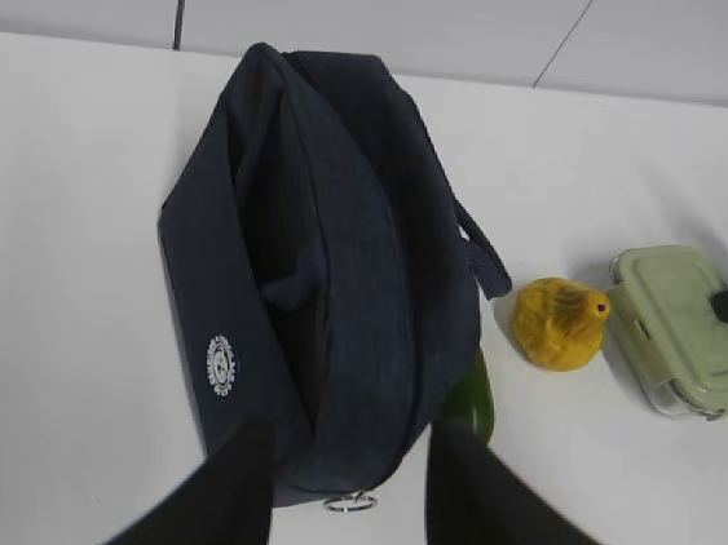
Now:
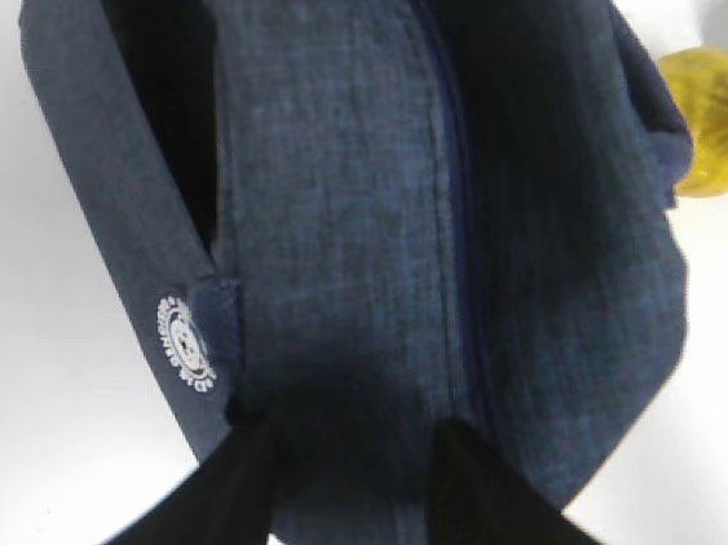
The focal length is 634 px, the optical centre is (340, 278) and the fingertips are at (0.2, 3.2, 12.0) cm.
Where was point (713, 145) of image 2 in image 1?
[560, 328]
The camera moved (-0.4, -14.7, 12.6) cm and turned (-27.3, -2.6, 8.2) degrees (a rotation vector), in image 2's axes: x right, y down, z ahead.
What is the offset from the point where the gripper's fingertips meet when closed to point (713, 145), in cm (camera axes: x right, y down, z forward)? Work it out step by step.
Same point in image 1: (560, 328)
Lens distortion: small
Without the rotation = (560, 328) rotated by (27.3, 2.6, -8.2) degrees = (598, -29)
Parallax in y = -29 − 145 = -174 px
Pixels from centre = -29 − 278 = -307 px
Depth = (focal length × move down − pixels from centre × move ahead) / parallax = (634 × (-14.7) − (-307) × 12.6) / (-174) = (-9319.8 − (-3868.2)) / (-174) = -5451.6 / (-174) = 31.3 cm
Right of the camera ≈ 18.2 cm
Down from the camera ≈ -6.5 cm
Offset = (right, down, depth) − fingertips = (18.2, -6.5, 31.3) − (0.2, 3.2, 12.0) = (18.0, -9.7, 19.3) cm
Between the fingers? no
